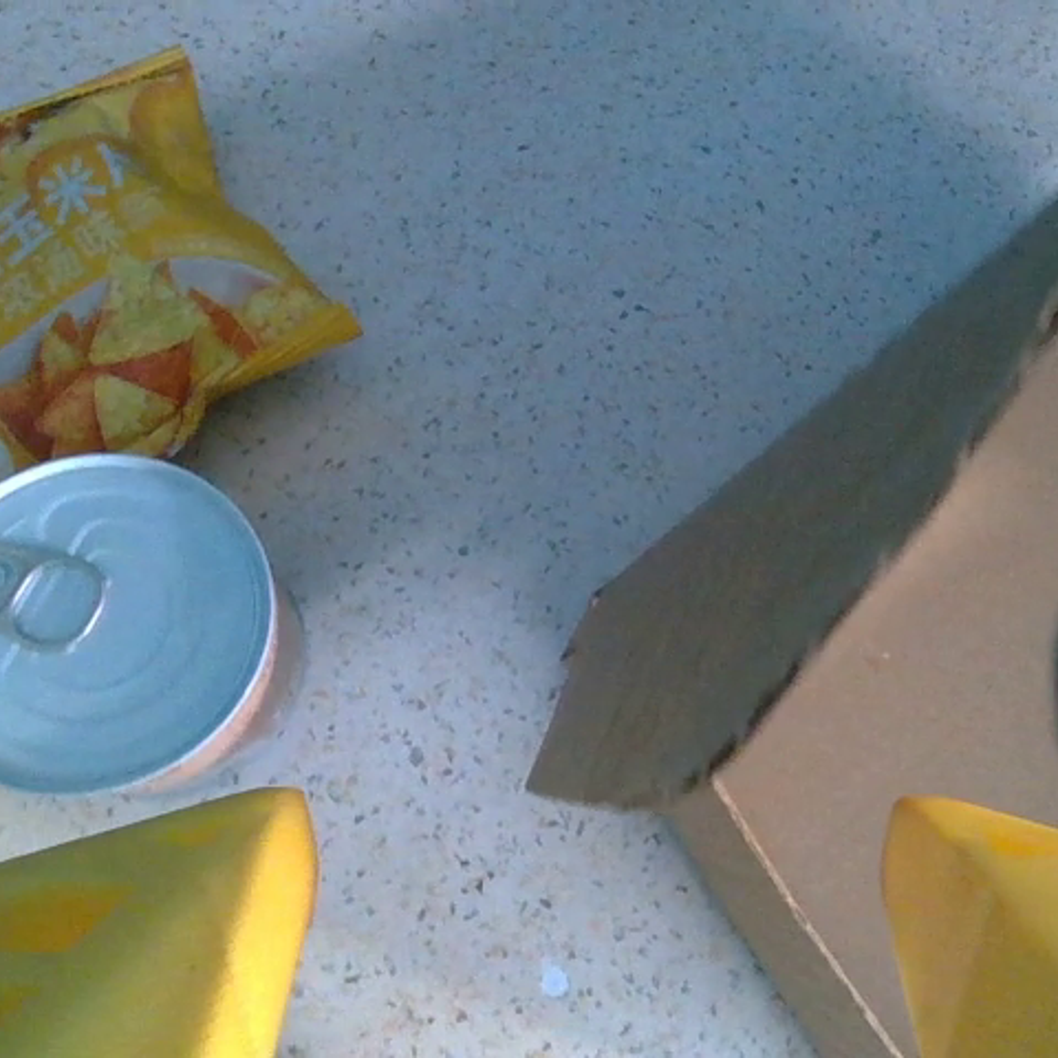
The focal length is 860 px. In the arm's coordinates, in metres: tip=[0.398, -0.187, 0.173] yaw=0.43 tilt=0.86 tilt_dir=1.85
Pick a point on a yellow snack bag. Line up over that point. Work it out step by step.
Yellow snack bag: pixel (82, 287)
Going straight down, the gripper lands at: (500, 854)
Error right in the picture ≈ -0.126 m
Error up in the picture ≈ 0.145 m
Picture right, in the arm's axes = (cos(yaw), sin(yaw)) = (cos(0.43), sin(0.43)) = (0.909, 0.417)
Picture up, in the arm's axes = (-sin(yaw), cos(yaw)) = (-0.417, 0.909)
Move = error right × picture right + error up × picture up = -0.126 × (0.909, 0.417) + 0.145 × (-0.417, 0.909) = (-0.175, 0.079) m
Goal = tip + move = (0.398, -0.187) + (-0.175, 0.079) = (0.223, -0.108) m
Distance to move = √((-0.175)² + 0.079²) = 0.192 m
Lined up to begin with (within 0.02 m)? 0.192 ≥ 0.02, so no
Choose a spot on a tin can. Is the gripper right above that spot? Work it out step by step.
Tin can: pixel (91, 622)
Going straight down, the gripper lands at: (500, 854)
Error right in the picture ≈ -0.094 m
Error up in the picture ≈ 0.044 m
Picture right, in the arm's axes = (cos(yaw), sin(yaw)) = (cos(0.43), sin(0.43)) = (0.909, 0.417)
Picture up, in the arm's axes = (-sin(yaw), cos(yaw)) = (-0.417, 0.909)
Move = error right × picture right + error up × picture up = -0.094 × (0.909, 0.417) + 0.044 × (-0.417, 0.909) = (-0.104, 0.001) m
Goal = tip + move = (0.398, -0.187) + (-0.104, 0.001) = (0.294, -0.186) m
Distance to move = √((-0.104)² + 0.001²) = 0.104 m
Lined up (within 0.02 m)? 0.104 ≥ 0.02, so no
